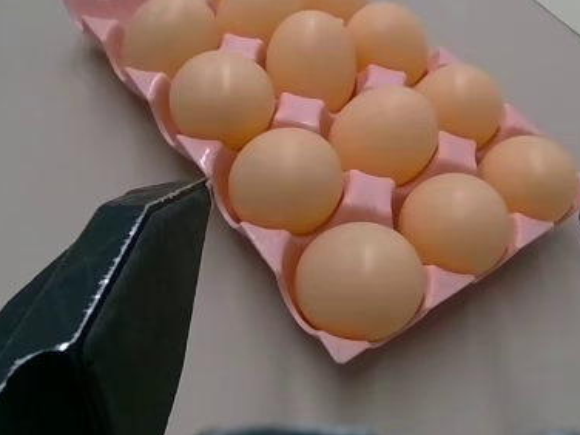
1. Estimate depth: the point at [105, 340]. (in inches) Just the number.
2.5
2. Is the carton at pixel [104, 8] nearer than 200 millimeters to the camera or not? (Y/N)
N.
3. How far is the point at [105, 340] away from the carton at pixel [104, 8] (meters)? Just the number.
0.265
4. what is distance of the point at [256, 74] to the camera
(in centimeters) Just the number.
23.7
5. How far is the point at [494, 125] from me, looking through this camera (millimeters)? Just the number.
251
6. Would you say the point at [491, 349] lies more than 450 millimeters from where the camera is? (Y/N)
N.
